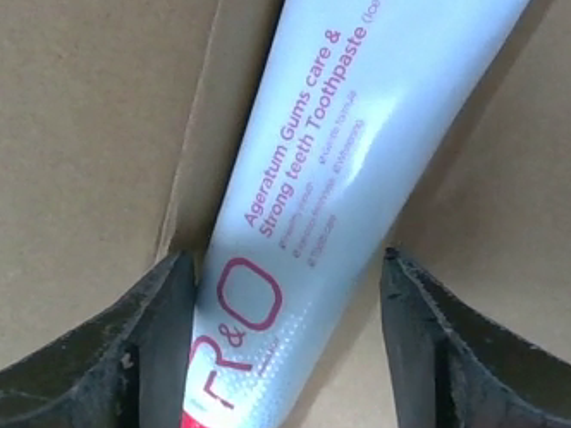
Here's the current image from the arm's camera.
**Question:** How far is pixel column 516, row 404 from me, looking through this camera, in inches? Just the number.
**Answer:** 2.7

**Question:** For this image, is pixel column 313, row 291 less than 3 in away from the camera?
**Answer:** No

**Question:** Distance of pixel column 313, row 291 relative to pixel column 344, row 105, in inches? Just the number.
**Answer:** 1.6

